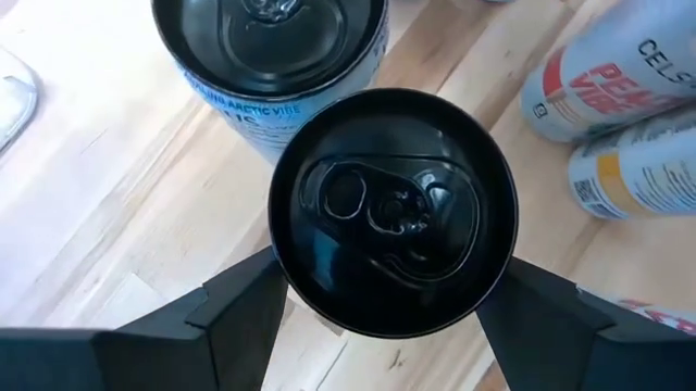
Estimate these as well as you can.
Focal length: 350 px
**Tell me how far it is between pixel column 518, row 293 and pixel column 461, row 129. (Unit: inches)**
~1.7 inches

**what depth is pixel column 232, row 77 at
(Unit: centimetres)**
~8.0 centimetres

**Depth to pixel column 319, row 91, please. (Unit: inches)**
~3.4 inches

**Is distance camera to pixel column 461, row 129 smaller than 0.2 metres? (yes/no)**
Yes

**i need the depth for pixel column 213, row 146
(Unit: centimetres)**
~23.2 centimetres

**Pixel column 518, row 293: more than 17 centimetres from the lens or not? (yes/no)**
No

